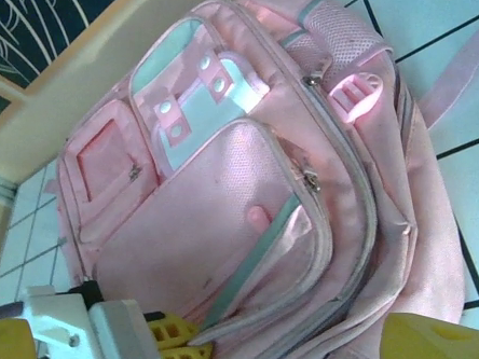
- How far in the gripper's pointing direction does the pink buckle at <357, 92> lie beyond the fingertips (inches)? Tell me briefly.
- Still 8.6 inches.
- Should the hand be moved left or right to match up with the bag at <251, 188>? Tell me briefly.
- From what I can see, right.
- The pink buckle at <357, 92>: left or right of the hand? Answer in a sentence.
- I'd say right.
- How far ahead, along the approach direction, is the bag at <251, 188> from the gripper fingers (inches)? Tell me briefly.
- Looks like 8.2 inches.
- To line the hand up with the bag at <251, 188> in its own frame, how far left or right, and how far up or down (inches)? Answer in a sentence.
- Go 1.5 inches right and 2.8 inches down.
